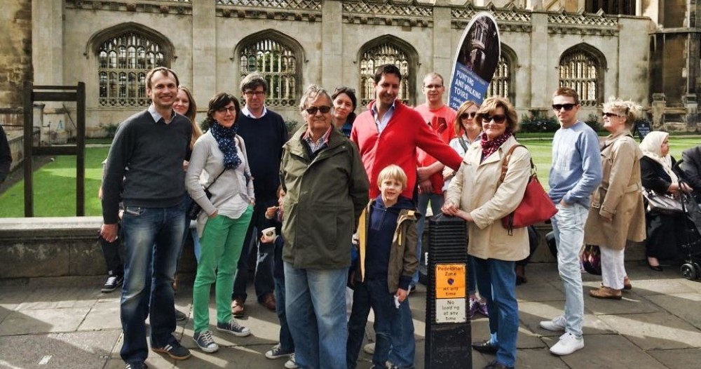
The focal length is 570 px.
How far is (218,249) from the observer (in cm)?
417

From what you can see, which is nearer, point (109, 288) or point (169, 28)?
point (109, 288)

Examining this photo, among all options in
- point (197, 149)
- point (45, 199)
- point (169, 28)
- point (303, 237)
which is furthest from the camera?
point (169, 28)

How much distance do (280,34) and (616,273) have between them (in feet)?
69.3

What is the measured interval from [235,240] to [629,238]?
395 cm

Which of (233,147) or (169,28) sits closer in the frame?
(233,147)

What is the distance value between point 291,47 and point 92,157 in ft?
39.3

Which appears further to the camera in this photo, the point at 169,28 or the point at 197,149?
the point at 169,28

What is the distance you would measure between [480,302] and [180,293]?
109 inches

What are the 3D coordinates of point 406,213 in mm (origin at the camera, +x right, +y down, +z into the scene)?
(343, 177, 3498)

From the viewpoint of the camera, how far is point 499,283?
3.74 m

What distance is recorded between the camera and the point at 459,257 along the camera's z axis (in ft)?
11.6

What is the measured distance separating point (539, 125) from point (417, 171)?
79.2 feet

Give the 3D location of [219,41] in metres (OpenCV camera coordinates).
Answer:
(-5.36, -5.85, 23.58)

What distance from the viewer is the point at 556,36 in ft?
93.1

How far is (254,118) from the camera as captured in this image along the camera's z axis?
480cm

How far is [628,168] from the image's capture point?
5.04 m

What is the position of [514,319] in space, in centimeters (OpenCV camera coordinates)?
(104, 86, 366)

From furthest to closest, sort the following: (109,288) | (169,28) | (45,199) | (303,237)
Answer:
(169,28) → (45,199) → (109,288) → (303,237)

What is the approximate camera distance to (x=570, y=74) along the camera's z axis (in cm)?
2958

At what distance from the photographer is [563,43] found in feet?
93.4

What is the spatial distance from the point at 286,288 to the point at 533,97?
2693cm

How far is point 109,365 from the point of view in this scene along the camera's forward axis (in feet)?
12.5
